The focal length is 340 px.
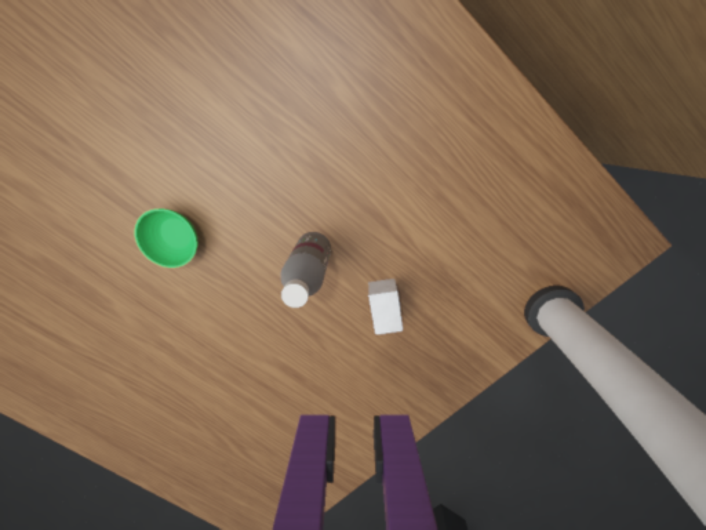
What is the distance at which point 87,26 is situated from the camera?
17.75 inches

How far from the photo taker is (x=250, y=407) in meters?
0.685

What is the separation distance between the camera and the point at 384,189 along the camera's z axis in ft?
1.703

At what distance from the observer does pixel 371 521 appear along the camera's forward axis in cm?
177.9

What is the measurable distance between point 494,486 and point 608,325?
95.7cm

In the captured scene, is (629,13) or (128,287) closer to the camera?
(629,13)

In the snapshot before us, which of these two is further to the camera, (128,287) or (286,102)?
(128,287)

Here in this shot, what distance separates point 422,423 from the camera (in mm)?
688

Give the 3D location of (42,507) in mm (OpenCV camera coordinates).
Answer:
(-1638, 1275, 1806)

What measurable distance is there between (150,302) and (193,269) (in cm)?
10.8

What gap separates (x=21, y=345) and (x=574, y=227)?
0.995 metres

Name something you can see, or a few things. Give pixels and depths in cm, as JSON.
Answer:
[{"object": "bottle", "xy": [305, 268], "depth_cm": 42.4}, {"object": "box", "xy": [385, 307], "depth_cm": 53.6}, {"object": "bowl", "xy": [166, 238], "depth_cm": 55.2}]

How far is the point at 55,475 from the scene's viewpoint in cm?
171.2

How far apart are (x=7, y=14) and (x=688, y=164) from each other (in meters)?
1.049

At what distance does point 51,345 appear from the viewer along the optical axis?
2.104 feet

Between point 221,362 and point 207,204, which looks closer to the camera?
point 207,204

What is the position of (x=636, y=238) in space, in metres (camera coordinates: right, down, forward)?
(0.444, -0.042, 0.537)

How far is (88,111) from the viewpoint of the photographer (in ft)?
1.604
